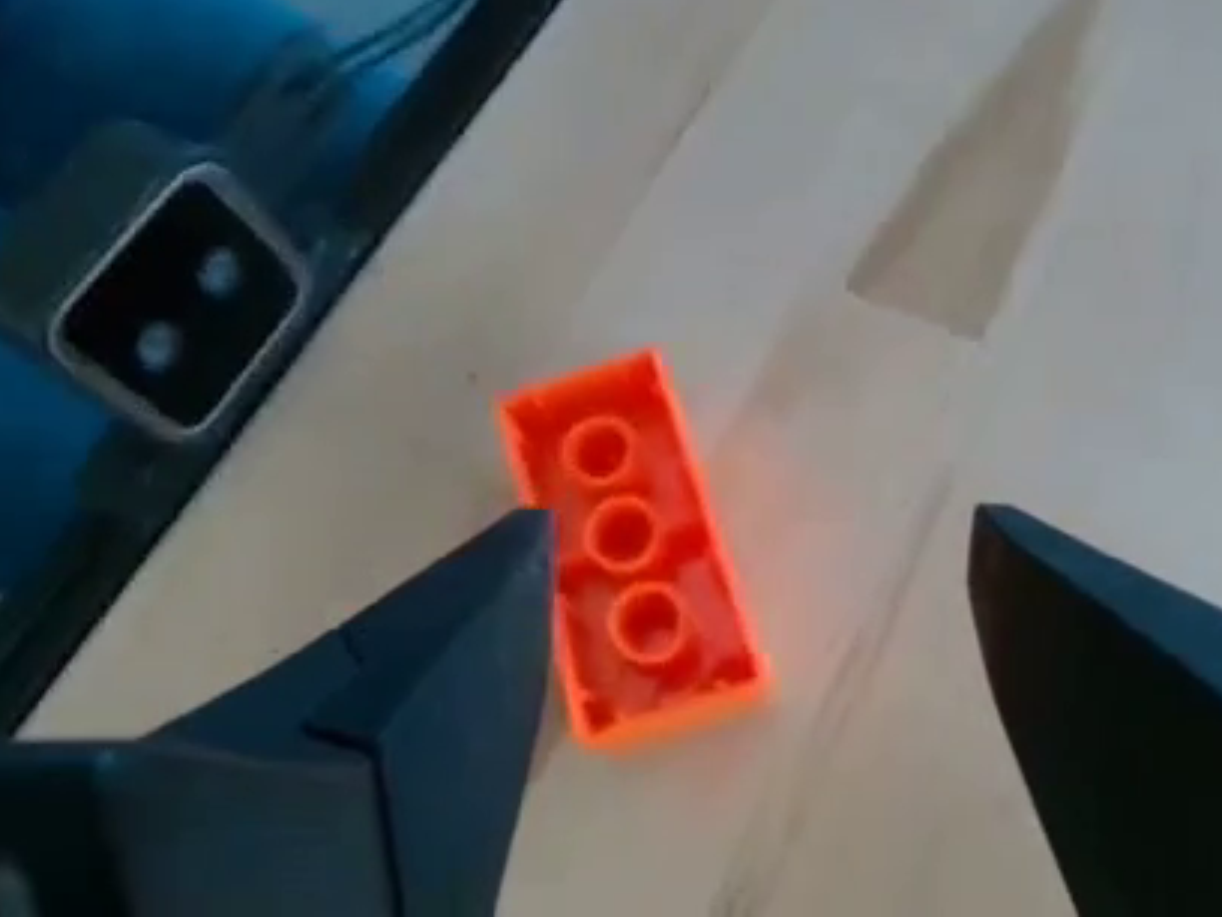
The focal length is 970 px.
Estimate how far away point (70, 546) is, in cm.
19.9
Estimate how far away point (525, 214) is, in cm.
22.4
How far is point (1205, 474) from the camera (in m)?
0.18
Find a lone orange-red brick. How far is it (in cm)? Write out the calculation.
Location: (627, 582)
Edges: (571, 376), (678, 728)
Size in pixels = sqrt((678 - 571)**2 + (728 - 376)**2) = 368 px
Physical size ~ 6.4 cm
Distance = focal length * physical size / size in pixels = 970 * 6.4 / 368 = 16.9 cm
